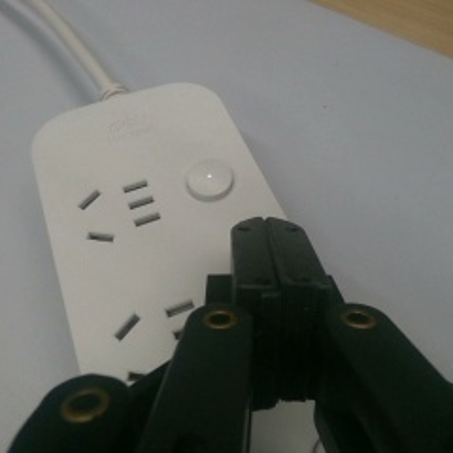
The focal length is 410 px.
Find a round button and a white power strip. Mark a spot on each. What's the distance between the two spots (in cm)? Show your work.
Round button: pixel (210, 174), depth ≈ 12.8 cm
White power strip: pixel (151, 182), depth ≈ 12.8 cm
Difference in the image plane ≈ 1.8 cm
Depth difference = 12.8 − 12.8 = 0.0 cm
Straight-line distance = √(difference in the image plane² + depth difference²) = √(1.8² + 0.0²) = 1.8 cm
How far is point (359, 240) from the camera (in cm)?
15.4
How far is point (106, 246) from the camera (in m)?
0.117
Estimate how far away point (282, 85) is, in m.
0.195
